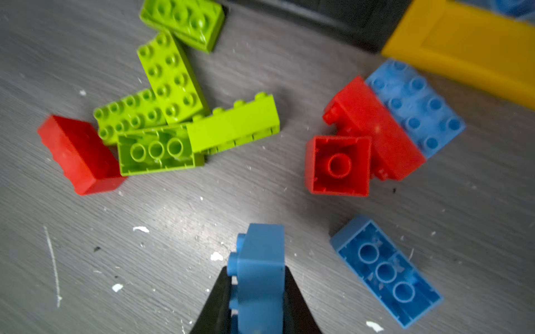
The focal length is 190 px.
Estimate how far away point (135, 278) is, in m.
0.18
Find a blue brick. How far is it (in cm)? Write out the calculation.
Location: (368, 252)
Opposite edges: (367, 286), (403, 254)
Span in pixels = √((403 − 367)² + (286 − 254)²) = 48 px
Actual span ≈ 3.0 cm
Depth = focal length × actual span ÷ span in pixels = 190 × 3.0 ÷ 48 = 11.9 cm
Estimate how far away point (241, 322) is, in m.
0.08
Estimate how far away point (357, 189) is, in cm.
11.1
